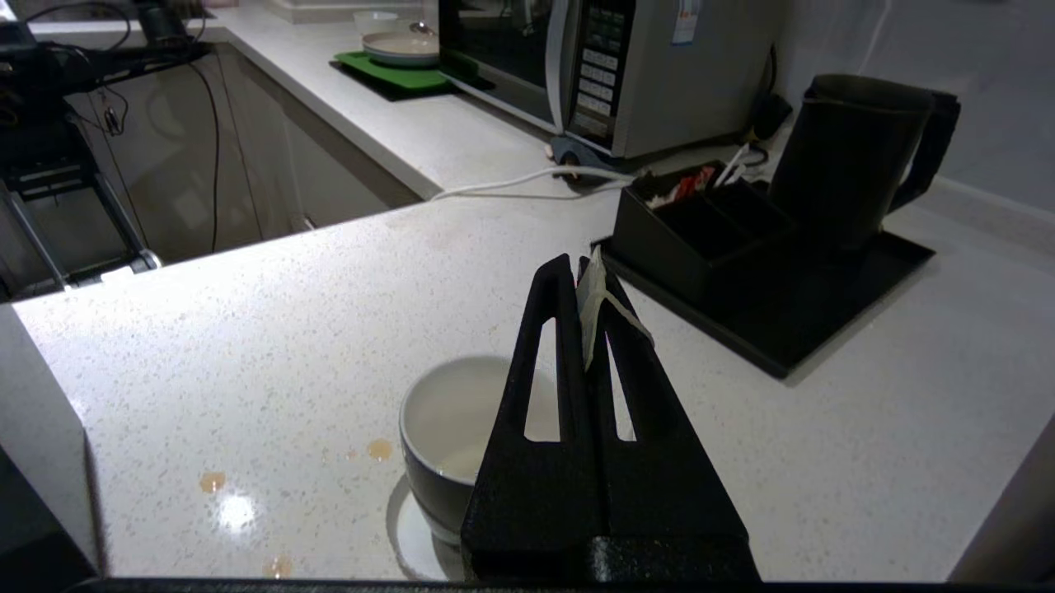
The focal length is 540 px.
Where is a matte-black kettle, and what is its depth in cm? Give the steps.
Pixel: (869, 118)
Edges: (828, 248), (890, 82)
Size in the image = √((890 - 828)² + (248 - 82)²) = 177 px
Real size ≈ 18.0 cm
Depth = focal length × real size / size in the image = 540 × 18.0 / 177 = 54.9 cm
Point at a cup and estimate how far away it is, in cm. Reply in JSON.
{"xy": [452, 400], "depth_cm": 32.0}
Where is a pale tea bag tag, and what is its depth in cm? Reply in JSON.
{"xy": [595, 287], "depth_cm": 10.9}
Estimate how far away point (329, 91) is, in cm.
101.7
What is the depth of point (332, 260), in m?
0.56
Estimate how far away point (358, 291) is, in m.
0.52
